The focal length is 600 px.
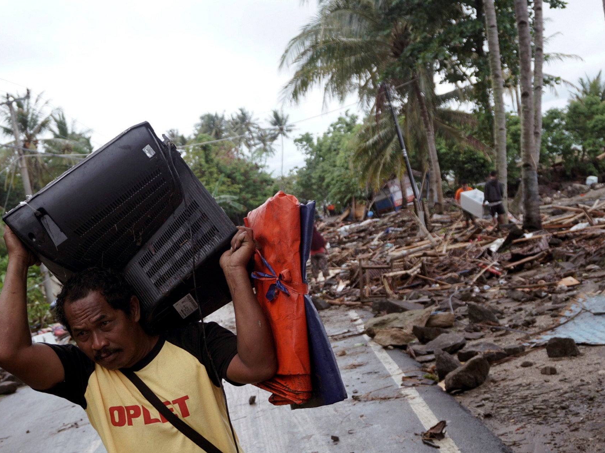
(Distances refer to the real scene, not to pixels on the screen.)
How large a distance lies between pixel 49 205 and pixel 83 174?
0.15 m

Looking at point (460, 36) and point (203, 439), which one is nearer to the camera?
point (203, 439)

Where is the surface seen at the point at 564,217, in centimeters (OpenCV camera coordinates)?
(705, -23, 1627)

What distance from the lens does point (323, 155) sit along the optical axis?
2083 inches

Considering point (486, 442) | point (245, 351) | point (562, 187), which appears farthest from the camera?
point (562, 187)

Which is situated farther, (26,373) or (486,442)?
(486,442)

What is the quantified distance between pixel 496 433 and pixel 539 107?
1666 cm

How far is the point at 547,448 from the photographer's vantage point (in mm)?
3688

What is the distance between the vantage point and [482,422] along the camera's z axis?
4.38 m

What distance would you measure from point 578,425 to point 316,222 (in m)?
34.0

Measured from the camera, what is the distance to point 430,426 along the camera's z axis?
14.5ft

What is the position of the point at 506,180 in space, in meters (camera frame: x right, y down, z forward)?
(6.23, -1.40, 18.50)

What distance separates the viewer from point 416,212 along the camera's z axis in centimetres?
2293

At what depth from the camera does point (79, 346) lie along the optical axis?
7.08 feet

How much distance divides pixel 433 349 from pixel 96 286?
199 inches

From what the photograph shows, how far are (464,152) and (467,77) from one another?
559 inches

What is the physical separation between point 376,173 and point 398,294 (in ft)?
57.2

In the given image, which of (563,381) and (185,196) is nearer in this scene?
(185,196)

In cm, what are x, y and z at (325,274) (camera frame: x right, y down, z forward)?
(55, 117, 1460)

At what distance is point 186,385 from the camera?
2062 mm

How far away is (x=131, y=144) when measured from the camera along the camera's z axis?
2.07 m

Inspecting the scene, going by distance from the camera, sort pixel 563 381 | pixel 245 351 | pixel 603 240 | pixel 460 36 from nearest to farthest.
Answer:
pixel 245 351 → pixel 563 381 → pixel 603 240 → pixel 460 36

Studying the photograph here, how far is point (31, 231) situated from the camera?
79.3 inches
